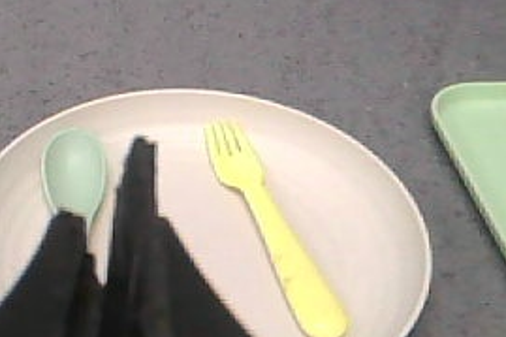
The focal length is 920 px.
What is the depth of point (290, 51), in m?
0.636
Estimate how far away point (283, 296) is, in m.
0.447
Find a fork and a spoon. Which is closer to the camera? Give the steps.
Fork: at (316, 309), depth ≈ 43.0 cm
Spoon: at (74, 159), depth ≈ 50.4 cm
Depths: 43.0 < 50.4
Closer to the camera: fork
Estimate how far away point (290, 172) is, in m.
0.512
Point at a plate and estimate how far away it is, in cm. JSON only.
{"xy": [358, 221], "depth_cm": 47.8}
